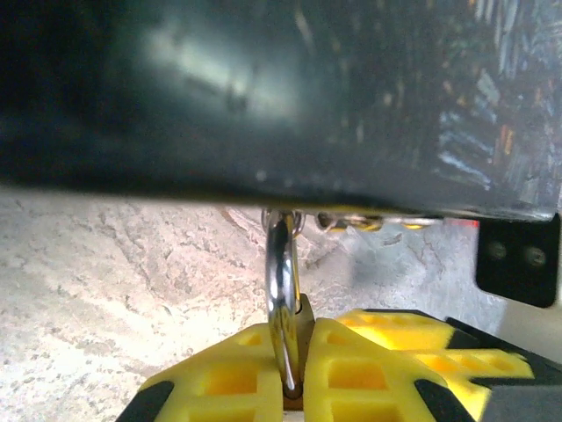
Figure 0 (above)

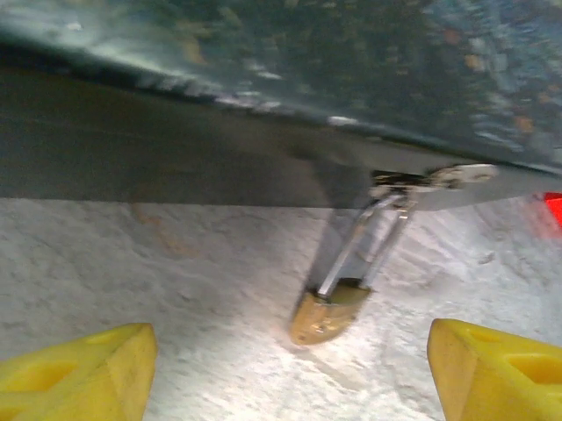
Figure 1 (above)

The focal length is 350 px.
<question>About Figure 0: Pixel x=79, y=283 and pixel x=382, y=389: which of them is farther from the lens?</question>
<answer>pixel x=79, y=283</answer>
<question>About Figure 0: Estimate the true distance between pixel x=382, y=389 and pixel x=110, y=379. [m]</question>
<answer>0.083</answer>
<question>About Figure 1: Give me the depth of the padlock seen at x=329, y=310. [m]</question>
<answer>0.129</answer>
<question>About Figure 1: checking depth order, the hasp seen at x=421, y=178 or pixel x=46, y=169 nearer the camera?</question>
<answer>pixel x=46, y=169</answer>
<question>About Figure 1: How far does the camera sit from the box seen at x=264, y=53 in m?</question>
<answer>0.051</answer>
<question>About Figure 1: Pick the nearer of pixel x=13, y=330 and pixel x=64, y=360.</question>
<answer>pixel x=64, y=360</answer>
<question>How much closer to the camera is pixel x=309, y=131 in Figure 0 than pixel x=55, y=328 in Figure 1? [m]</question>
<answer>0.053</answer>
